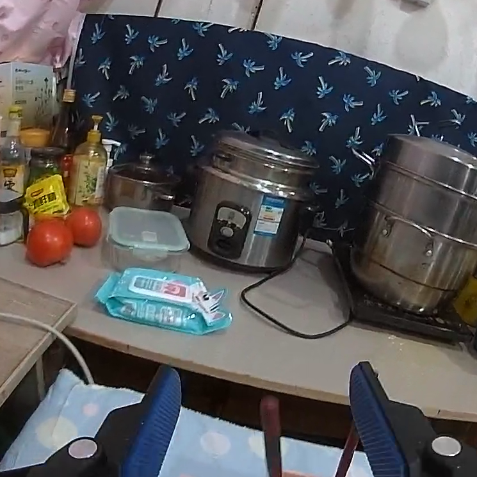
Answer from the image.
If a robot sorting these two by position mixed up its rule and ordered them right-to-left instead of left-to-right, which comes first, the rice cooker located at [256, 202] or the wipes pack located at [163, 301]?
The rice cooker
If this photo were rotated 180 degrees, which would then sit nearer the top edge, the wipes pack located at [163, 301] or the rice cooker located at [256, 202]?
The wipes pack
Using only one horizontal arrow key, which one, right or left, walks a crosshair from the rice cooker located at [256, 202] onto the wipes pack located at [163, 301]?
Left
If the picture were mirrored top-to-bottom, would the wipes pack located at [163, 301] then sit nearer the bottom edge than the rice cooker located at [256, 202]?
No
